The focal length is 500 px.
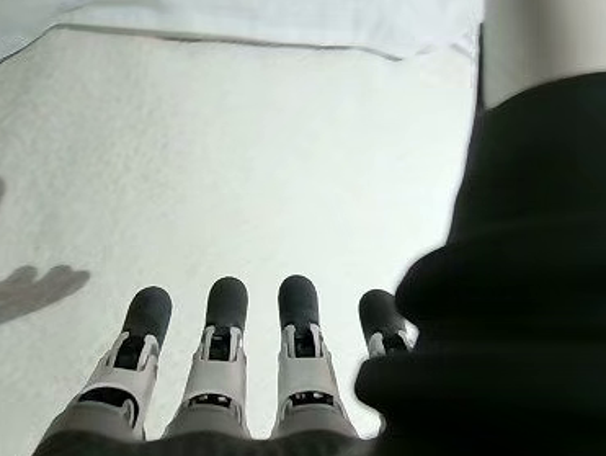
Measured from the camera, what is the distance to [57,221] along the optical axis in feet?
1.158

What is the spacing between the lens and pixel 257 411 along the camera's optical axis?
366 mm

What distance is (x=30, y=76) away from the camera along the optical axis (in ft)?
1.135

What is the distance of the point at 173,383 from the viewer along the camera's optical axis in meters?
0.358

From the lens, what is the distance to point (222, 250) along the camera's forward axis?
14.82 inches

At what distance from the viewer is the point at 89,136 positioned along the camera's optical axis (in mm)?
358

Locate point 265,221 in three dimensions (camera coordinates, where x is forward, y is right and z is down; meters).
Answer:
(0.392, -0.030, -0.006)

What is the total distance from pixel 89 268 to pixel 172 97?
0.456 ft

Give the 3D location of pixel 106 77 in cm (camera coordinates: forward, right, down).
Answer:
(33.9, -14.2, -10.9)

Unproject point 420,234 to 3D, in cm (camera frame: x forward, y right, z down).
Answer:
(49.6, 11.0, 0.4)

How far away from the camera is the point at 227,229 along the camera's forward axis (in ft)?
1.245

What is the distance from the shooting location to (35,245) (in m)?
0.348

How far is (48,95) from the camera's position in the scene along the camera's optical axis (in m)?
0.349

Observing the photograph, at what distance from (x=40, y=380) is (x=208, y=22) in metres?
0.284
